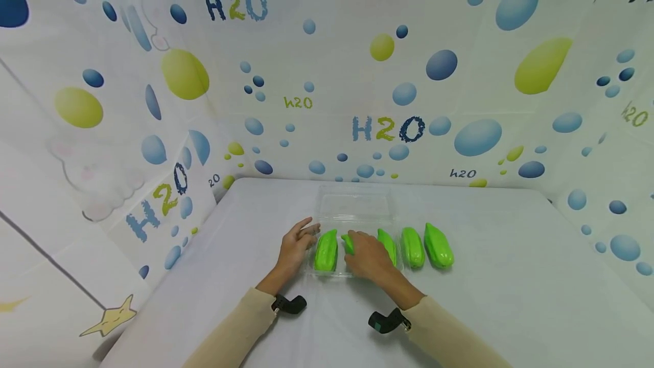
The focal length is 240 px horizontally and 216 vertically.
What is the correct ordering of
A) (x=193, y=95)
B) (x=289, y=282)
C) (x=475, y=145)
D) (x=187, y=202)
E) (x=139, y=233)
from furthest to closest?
(x=475, y=145) → (x=193, y=95) → (x=187, y=202) → (x=289, y=282) → (x=139, y=233)

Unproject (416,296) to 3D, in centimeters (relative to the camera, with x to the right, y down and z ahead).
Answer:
(13.7, 21.0, 40.9)

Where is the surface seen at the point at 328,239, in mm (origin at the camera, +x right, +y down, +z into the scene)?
(-13, 147, 574)

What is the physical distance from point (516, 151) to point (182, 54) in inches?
37.56

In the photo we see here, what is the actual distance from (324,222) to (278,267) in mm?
202

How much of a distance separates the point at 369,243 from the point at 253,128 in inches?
19.31

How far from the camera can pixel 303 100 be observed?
651 mm

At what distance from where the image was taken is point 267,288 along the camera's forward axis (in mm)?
465

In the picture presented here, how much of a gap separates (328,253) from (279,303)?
14.4cm

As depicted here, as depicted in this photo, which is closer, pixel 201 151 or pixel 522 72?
pixel 522 72

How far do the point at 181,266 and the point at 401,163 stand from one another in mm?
666

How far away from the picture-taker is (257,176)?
0.864 m

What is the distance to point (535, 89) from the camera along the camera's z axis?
58.7 centimetres

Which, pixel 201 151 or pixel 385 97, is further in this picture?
pixel 201 151

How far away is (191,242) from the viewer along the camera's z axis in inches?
24.67

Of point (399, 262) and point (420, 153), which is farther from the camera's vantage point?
point (420, 153)

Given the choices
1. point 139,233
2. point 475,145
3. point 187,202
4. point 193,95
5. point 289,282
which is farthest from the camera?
point 475,145

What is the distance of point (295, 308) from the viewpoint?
1.539 ft

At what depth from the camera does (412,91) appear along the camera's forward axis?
1.953 ft

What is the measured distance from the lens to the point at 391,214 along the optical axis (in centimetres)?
70.4

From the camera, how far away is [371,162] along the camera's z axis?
779 mm

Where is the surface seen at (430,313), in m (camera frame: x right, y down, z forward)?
(0.145, 0.219, 0.370)

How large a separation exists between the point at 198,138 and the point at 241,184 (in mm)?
216
